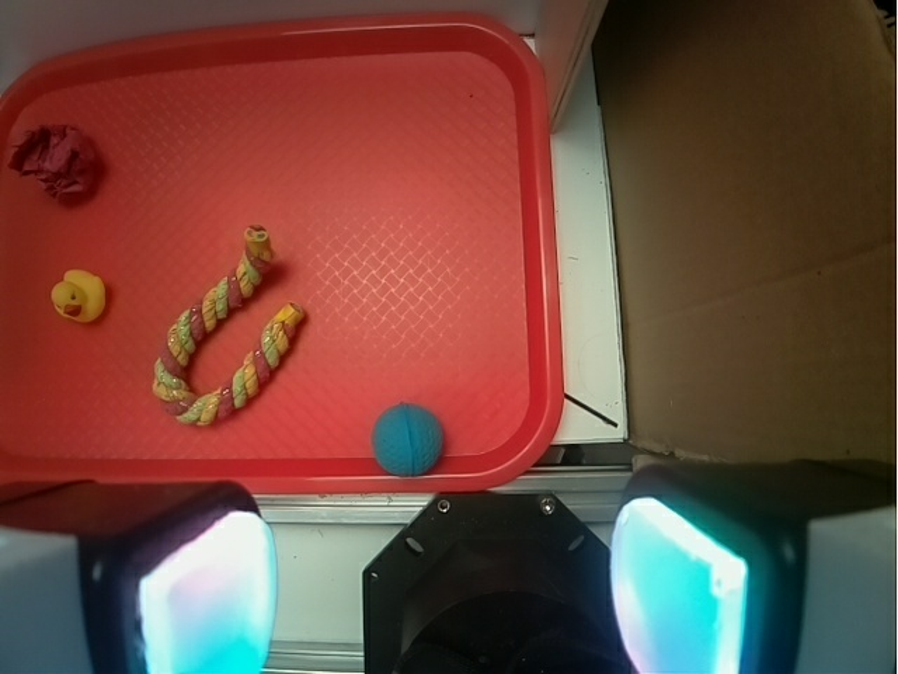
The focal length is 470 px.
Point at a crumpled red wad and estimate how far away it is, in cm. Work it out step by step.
Position in the image: (58, 159)
Edges: (24, 134), (93, 181)
Apparent size = √((93 − 24)² + (181 − 134)²) = 83 px
Physical size ≈ 5.4 cm
Depth = focal length × physical size ÷ apparent size = 470 × 5.4 ÷ 83 = 30.6 cm
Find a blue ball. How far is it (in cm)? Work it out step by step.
Position in the image: (410, 440)
Edges: (407, 403), (407, 476)
Apparent size = 476 − 403 = 73 px
Physical size ≈ 4.0 cm
Depth = focal length × physical size ÷ apparent size = 470 × 4.0 ÷ 73 = 25.8 cm
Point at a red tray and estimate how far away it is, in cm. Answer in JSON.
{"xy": [421, 141], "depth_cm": 30.5}
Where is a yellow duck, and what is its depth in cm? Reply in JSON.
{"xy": [79, 296], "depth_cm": 28.3}
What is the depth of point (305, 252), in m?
0.299
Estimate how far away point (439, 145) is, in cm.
30.4
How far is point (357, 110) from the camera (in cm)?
30.8
